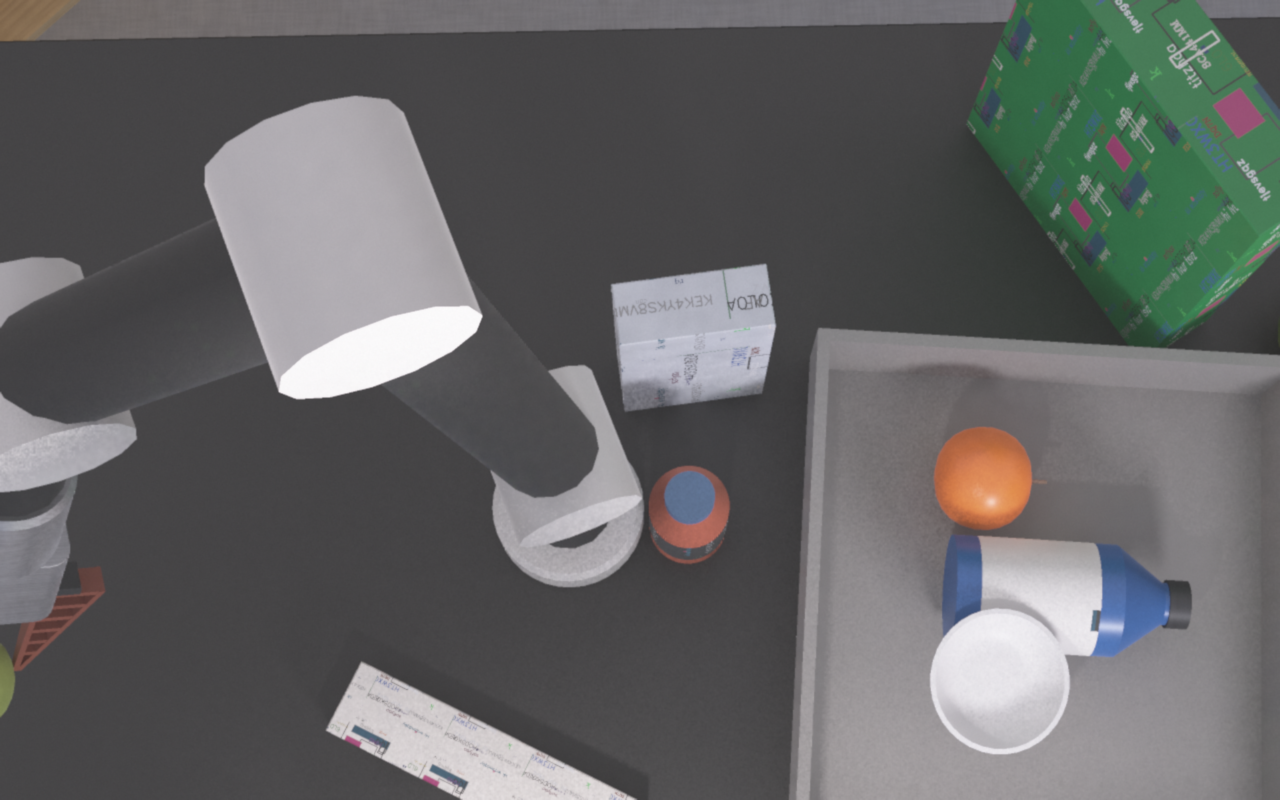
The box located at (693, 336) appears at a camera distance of 1.19 m.
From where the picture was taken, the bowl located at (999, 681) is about 1.25 m away.
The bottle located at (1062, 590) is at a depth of 1.25 m.
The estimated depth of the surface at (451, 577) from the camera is 1.33 m.
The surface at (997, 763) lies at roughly 1.30 m from the camera.
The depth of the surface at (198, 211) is 1.39 m.
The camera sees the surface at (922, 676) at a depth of 1.31 m.
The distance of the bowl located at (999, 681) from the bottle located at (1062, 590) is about 0.07 m.
